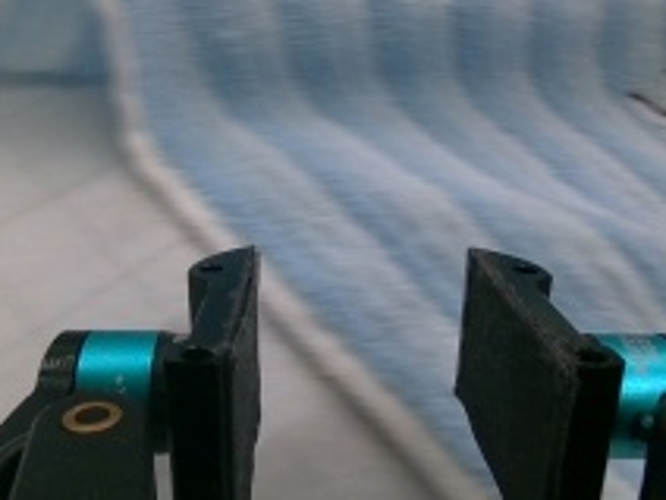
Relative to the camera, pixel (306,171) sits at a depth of 152 millimeters.
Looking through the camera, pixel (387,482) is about 114 millimeters away.
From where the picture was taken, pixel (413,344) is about 132 millimeters away.
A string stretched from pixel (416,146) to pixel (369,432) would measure 75 millimeters.
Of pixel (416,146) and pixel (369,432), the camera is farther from pixel (416,146).
